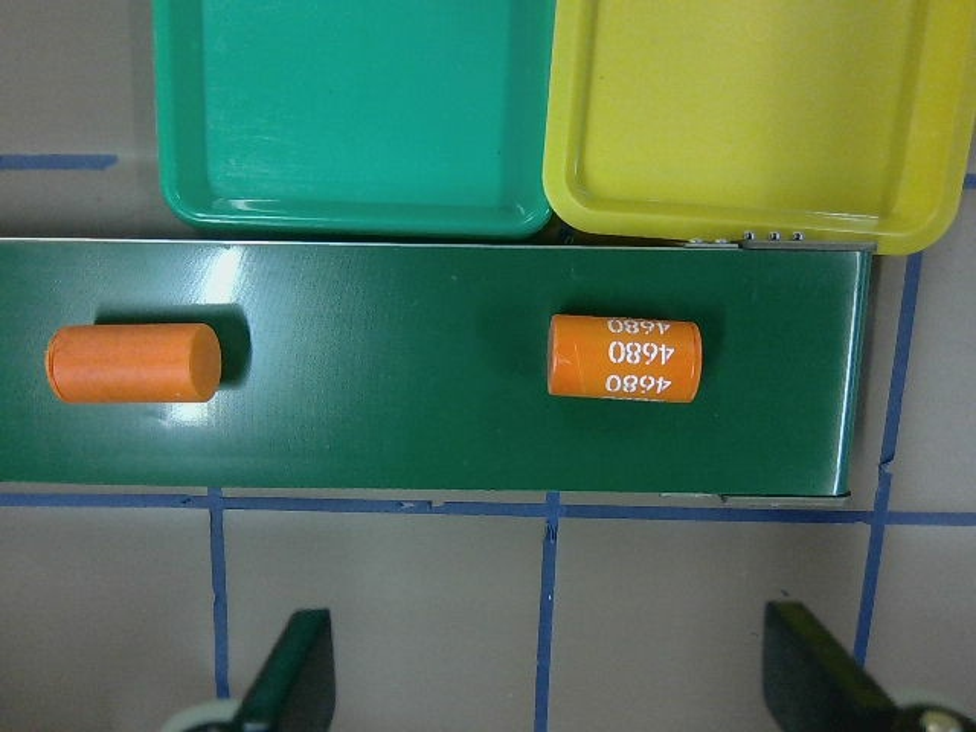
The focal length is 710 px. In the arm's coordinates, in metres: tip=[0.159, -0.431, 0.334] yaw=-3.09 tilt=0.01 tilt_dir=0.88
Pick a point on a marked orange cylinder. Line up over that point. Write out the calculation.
Marked orange cylinder: pixel (642, 359)
Where the gripper would land: (516, 407)
Gap right in the image ≈ 0.069 m
Gap up in the image ≈ 0.031 m
Image right, in the arm's axes = (cos(yaw), sin(yaw)) = (cos(-3.09), sin(-3.09)) = (-0.999, -0.052)
Image up, in the arm's axes = (-sin(yaw), cos(yaw)) = (0.052, -0.999)
Move = gap right × image right + gap up × image up = 0.069 × (-0.999, -0.052) + 0.031 × (0.052, -0.999) = (-0.067, -0.035) m
New position = tip + move = (0.159, -0.431) + (-0.067, -0.035) = (0.092, -0.466) m
Length of the move = √((-0.067)² + (-0.035)²) = 0.076 m
Lined up already (within 0.02 m)? 0.076 ≥ 0.02, so no
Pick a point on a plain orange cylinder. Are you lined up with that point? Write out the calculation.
Plain orange cylinder: pixel (160, 362)
Where the gripper would land: (516, 407)
Gap right in the image ≈ -0.196 m
Gap up in the image ≈ 0.036 m
Image right, in the arm's axes = (cos(yaw), sin(yaw)) = (cos(-3.09), sin(-3.09)) = (-0.999, -0.052)
Image up, in the arm's axes = (-sin(yaw), cos(yaw)) = (0.052, -0.999)
Move = gap right × image right + gap up × image up = -0.196 × (-0.999, -0.052) + 0.036 × (0.052, -0.999) = (0.198, -0.026) m
New position = tip + move = (0.159, -0.431) + (0.198, -0.026) = (0.357, -0.457) m
Length of the move = √(0.198² + (-0.026)²) = 0.200 m
Lined up (within 0.02 m)? 0.200 ≥ 0.02, so no
